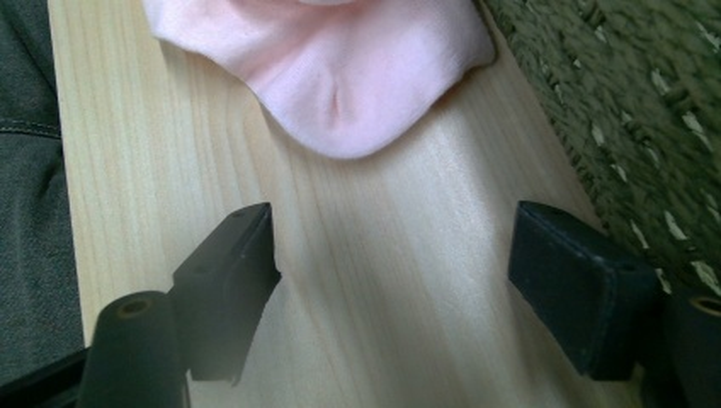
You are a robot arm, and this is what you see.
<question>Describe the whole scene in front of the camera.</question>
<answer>A soft pale pink fabric item lies on a light wooden surface, partly cut off by the top of the view. Two dark gripper fingers reach in from the lower corners with nothing held between them. Dark grey fabric is visible on the left, and a coarse green woven material runs along the right.</answer>
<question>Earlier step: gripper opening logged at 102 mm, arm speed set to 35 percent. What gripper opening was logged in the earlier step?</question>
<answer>102 mm</answer>
<question>Estimate how far the point at (647,128) lies from the pink cloth at (340,77) in the physical scene.</question>
<answer>84 millimeters</answer>
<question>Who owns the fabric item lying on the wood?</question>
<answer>Can't tell from the photo.</answer>
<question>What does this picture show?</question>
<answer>An open dark gripper is over a light wooden surface with a pale pink piece of fabric lying ahead of it.</answer>
<question>dist the surface at (56,288) to the surface at (363,368)?</question>
<answer>202 millimeters</answer>
